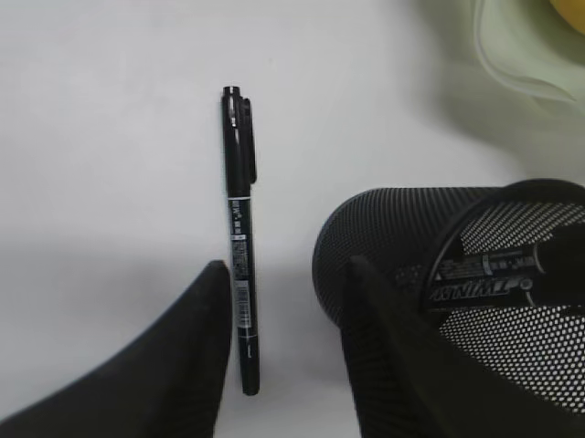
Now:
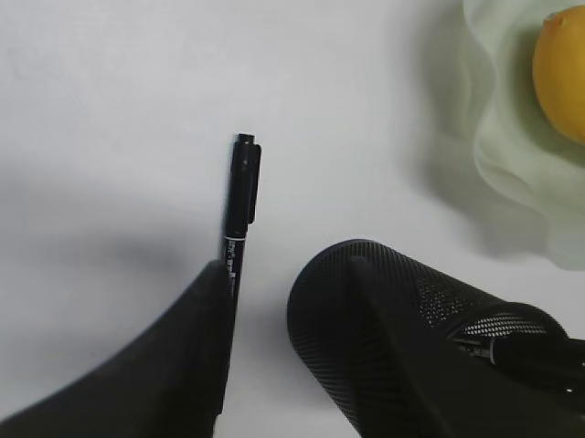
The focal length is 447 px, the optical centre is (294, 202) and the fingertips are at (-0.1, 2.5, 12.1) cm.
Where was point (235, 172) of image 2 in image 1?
[227, 126]
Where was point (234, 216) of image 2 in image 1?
[233, 174]
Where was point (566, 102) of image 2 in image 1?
out of view
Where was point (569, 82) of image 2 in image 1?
out of view
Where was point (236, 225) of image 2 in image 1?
[237, 184]
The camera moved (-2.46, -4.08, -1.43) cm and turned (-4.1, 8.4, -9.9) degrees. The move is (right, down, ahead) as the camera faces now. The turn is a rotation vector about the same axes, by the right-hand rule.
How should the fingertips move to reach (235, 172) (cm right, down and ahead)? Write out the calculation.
In image 1: (227, 126)
Lens distortion: small
With the camera's turn undone = (227, 126) rotated by (4.1, -8.4, 9.9) degrees = (174, 73)
Shift in y = 73 - 172 = -99 px
Pixels from centre = 73 - 202 = -129 px
Depth = (focal length × move down - pixels from centre × move ahead) / shift = (447 × (-4.08) - (-129) × (-1.43)) / (-99) = (-1823.76 - 184.47) / (-99) = -2008.23 / (-99) = 20.3 cm
Right of the camera = (x - centre x) × depth / focal length = (235 - 294) × 20.3 / 447 = -2.7 cm
Down from the camera = (y - centre y) × depth / focal length = (172 - 202) × 20.3 / 447 = -1.4 cm
From the fingertips = (right, down, depth) - fingertips = (-2.7, -1.4, 20.3) - (-0.1, 2.5, 12.1) = (-2.6, -3.9, 8.2) cm
Between the fingers? no
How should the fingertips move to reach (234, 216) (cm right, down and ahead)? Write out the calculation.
In image 1: (233, 174)
Lens distortion: small
With the camera's turn undone = (233, 174) rotated by (4.1, -8.4, 9.9) degrees = (173, 124)
Shift in y = 124 - 216 = -92 px
Pixels from centre = 124 - 202 = -78 px
Depth = (focal length × move down - pixels from centre × move ahead) / shift = (447 × (-4.08) - (-78) × (-1.43)) / (-92) = (-1823.76 - 111.54) / (-92) = -1935.3 / (-92) = 21.0 cm
Right of the camera = (x - centre x) × depth / focal length = (234 - 294) × 21.0 / 447 = -2.8 cm
Down from the camera = (y - centre y) × depth / focal length = (216 - 202) × 21.0 / 447 = 0.7 cm
From the fingertips = (right, down, depth) - fingertips = (-2.8, 0.7, 21.0) - (-0.1, 2.5, 12.1) = (-2.7, -1.8, 8.9) cm
Between the fingers? no
